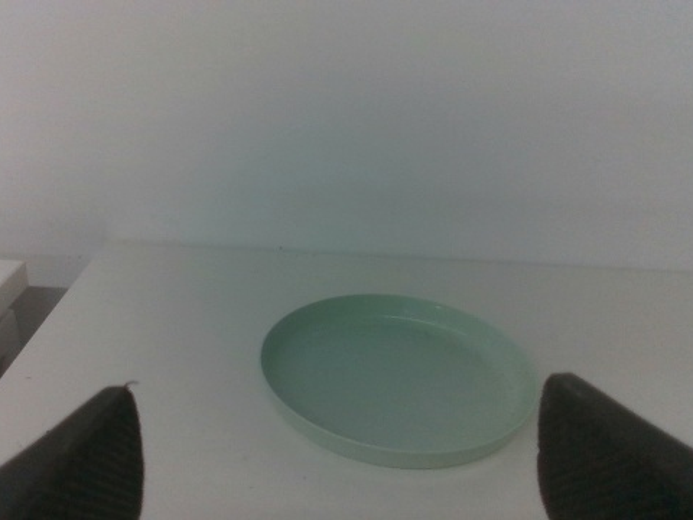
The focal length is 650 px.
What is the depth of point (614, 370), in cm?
49.2
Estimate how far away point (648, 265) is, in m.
0.664
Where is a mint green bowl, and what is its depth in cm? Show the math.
Pixel: (403, 383)
Endpoints: (267, 381), (534, 381)
Apparent span = 534 - 267 = 267 px
Actual span ~ 18.8 cm
Distance = focal length * actual span / apparent span = 650 * 18.8 / 267 = 45.8 cm
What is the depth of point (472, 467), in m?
0.391
